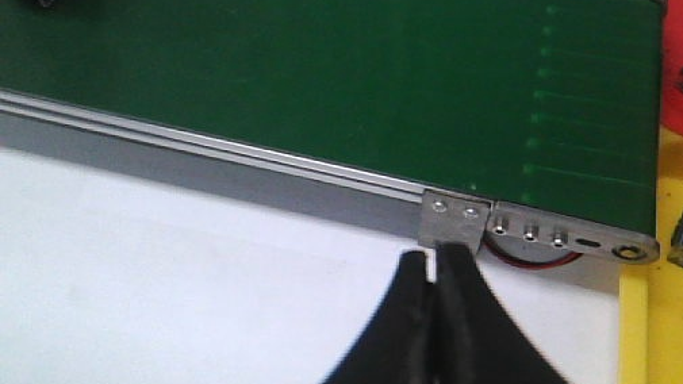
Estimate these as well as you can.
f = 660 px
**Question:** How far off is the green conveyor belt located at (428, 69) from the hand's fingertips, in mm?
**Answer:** 239 millimetres

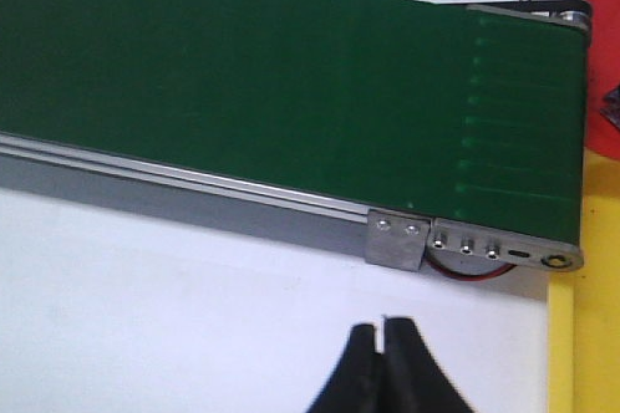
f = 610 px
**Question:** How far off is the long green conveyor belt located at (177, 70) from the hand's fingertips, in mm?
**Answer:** 282 millimetres

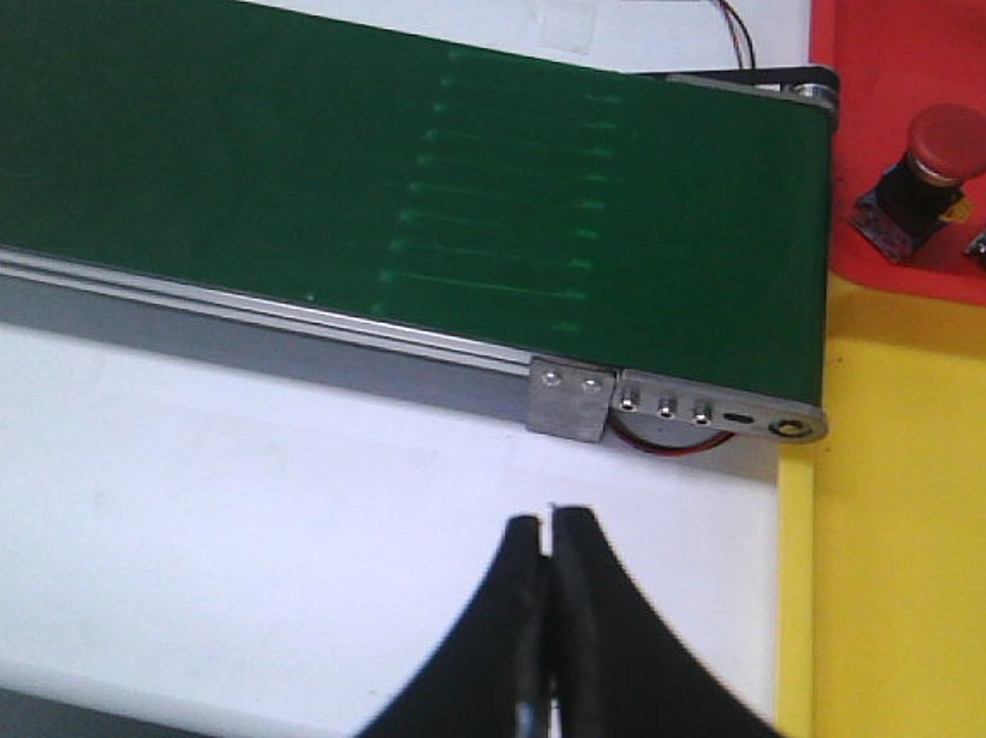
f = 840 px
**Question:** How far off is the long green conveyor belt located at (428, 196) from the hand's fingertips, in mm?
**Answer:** 256 millimetres

